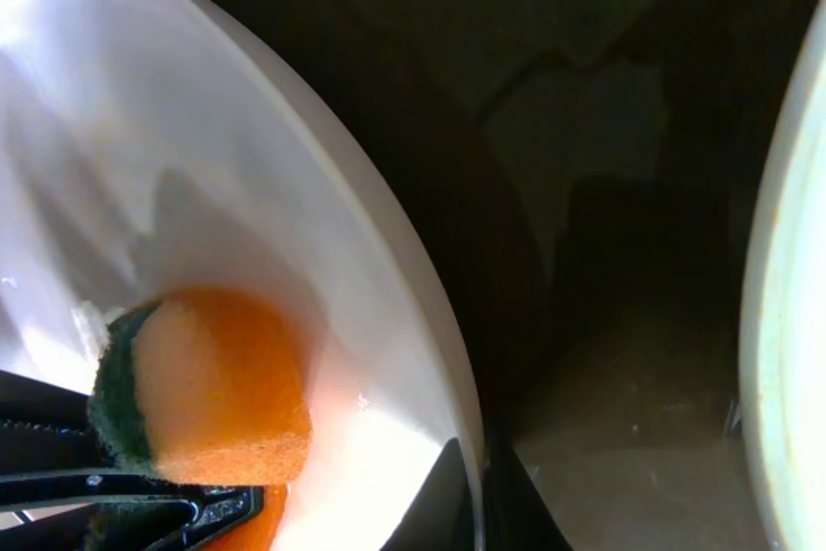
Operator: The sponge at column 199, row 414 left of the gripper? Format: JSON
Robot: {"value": true}
